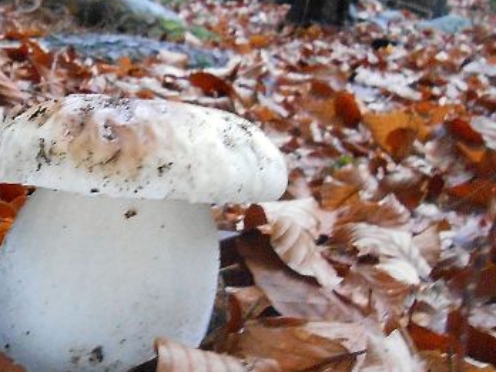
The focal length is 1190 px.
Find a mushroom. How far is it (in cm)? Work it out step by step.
Location: (116, 227)
Opposite edges: (16, 361), (204, 107)
Size in pixels = √((204 − 16)² + (361 − 107)²) = 316 px
True size ≈ 11.3 cm
Depth = focal length × true size / size in pixels = 1190 × 11.3 / 316 = 42.6 cm
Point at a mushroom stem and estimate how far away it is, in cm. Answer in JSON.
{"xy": [99, 282], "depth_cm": 42.4}
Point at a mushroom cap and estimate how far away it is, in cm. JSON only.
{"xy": [136, 151], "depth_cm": 38.6}
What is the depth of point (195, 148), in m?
0.389
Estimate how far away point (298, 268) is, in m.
0.520
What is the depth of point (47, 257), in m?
0.427
